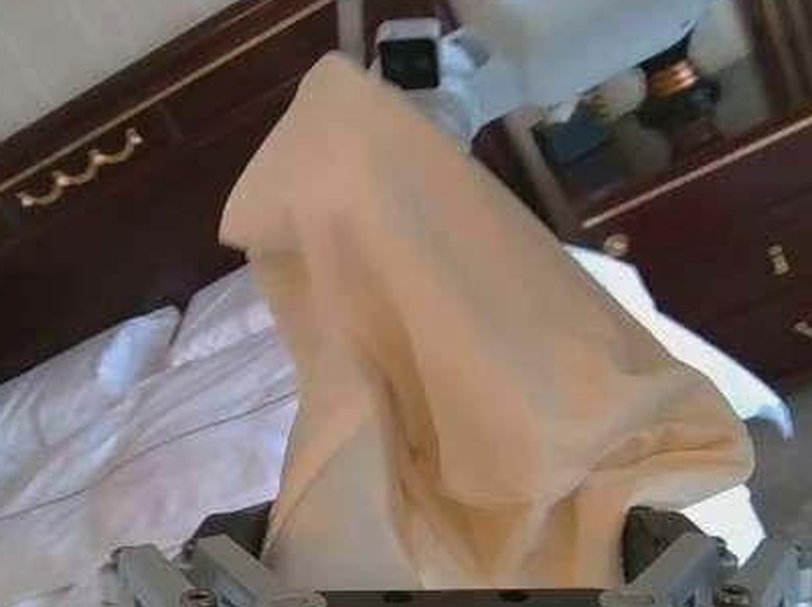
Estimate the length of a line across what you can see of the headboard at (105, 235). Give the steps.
Physical span ≈ 52.1 cm
Opposite edges: (38, 122), (149, 308)
Span in pixels = √((149 − 38)² + (308 − 122)²) = 217 px
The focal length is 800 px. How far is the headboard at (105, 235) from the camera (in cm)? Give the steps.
Depth = focal length × physical span ÷ span in pixels = 800 × 52.1 ÷ 217 = 192.1 cm
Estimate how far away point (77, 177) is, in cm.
194.7
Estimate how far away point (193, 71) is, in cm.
183.7
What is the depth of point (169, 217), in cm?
198.7
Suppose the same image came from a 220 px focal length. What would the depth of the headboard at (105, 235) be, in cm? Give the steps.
Depth = focal length × physical span ÷ span in pixels = 220 × 52.1 ÷ 217 = 52.8 cm
